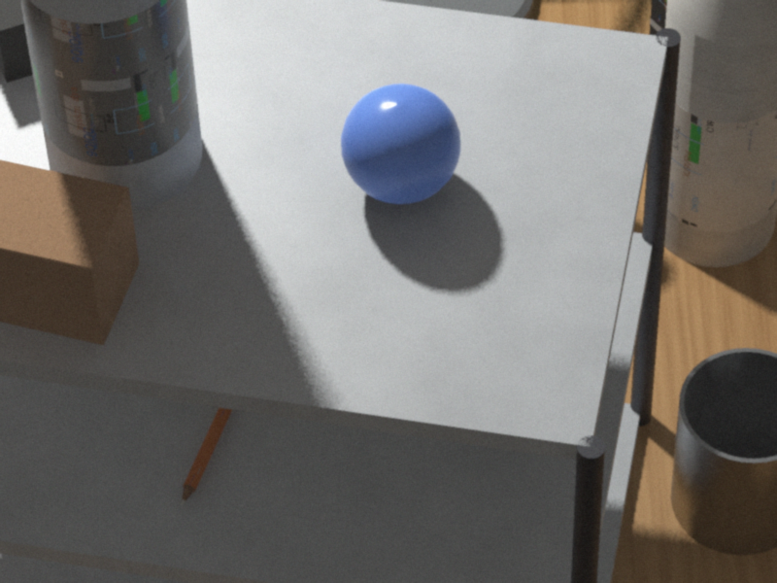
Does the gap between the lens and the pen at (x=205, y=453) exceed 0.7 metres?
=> yes
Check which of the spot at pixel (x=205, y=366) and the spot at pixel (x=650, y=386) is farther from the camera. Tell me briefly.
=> The spot at pixel (x=650, y=386).
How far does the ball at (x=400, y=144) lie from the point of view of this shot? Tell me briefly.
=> The depth is 1.67 metres.
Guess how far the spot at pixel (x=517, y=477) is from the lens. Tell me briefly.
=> That's 1.82 metres.
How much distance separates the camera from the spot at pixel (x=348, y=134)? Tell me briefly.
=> About 1.68 metres from the camera.
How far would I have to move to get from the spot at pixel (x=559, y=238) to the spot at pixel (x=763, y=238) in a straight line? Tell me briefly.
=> About 0.50 metres.
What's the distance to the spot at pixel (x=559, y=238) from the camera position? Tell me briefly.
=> It's 1.70 metres away.
